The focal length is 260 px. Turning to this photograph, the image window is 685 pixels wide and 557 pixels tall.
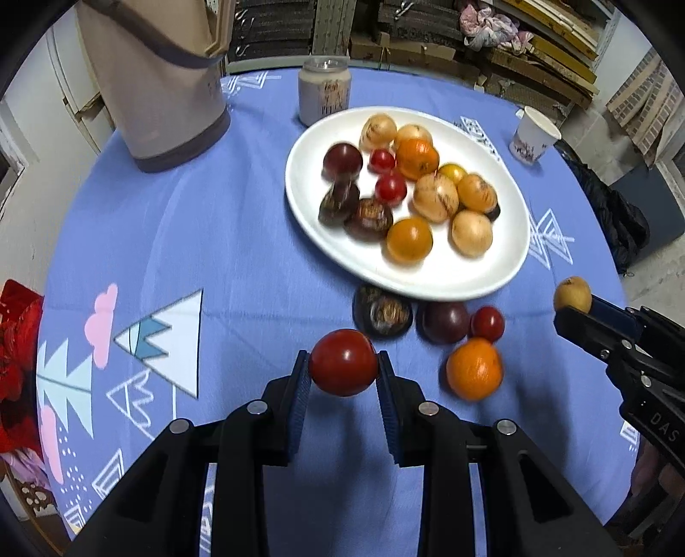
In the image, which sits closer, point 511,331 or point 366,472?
point 366,472

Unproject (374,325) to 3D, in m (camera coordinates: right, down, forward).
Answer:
(0.023, 0.025, 0.190)

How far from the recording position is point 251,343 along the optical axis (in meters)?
0.197

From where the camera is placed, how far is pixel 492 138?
1.105 feet

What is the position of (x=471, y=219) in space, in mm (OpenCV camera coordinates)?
(115, -65, 213)

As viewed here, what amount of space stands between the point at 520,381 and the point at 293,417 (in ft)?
0.743

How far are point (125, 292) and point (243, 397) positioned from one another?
168mm

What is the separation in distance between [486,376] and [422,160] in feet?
0.673

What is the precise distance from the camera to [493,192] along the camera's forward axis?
205 millimetres

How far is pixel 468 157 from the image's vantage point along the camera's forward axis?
27.9 centimetres

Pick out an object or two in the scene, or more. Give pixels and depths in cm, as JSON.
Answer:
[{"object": "orange", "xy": [474, 368], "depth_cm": 16.7}, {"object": "dark plum", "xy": [443, 321], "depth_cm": 18.4}, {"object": "dark mangosteen", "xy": [382, 310], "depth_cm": 19.3}, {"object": "red tomato", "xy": [343, 362], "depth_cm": 10.4}, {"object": "plate", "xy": [509, 239], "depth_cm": 23.3}, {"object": "small tomato", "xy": [488, 321], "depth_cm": 19.4}]

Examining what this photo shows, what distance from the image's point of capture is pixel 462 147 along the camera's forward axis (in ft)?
0.916

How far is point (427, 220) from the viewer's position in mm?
245

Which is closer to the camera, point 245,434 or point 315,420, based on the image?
point 245,434

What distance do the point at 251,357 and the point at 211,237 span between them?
0.123m

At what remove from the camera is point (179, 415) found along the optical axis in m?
0.169

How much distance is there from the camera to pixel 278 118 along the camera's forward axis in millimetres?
302

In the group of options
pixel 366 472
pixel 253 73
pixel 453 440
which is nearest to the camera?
pixel 453 440
